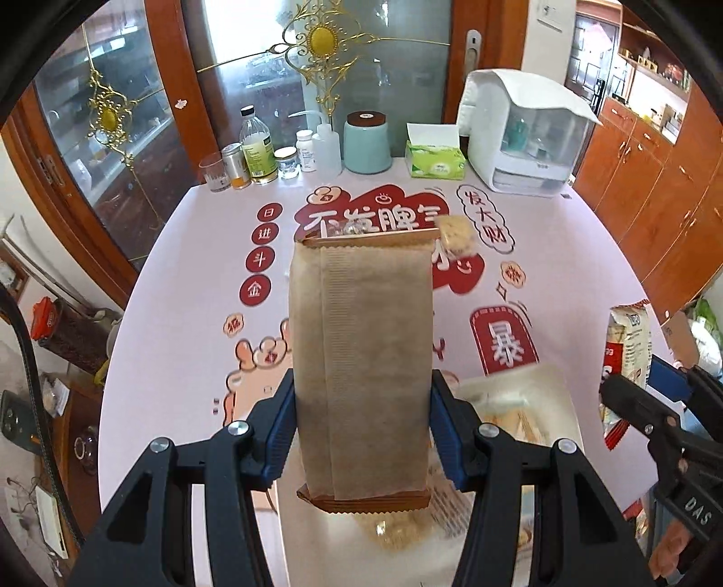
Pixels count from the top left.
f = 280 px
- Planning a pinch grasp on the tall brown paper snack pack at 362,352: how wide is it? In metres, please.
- 0.049 m
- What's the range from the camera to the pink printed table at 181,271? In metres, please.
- I'd estimate 0.456 m.
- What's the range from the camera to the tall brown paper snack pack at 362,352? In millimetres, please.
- Around 95 mm.
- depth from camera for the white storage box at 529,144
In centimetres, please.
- Its depth is about 44.3 cm.
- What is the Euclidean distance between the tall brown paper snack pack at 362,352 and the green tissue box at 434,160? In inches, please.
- About 22.9 in apart.
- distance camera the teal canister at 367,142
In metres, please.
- Maybe 0.523 m.
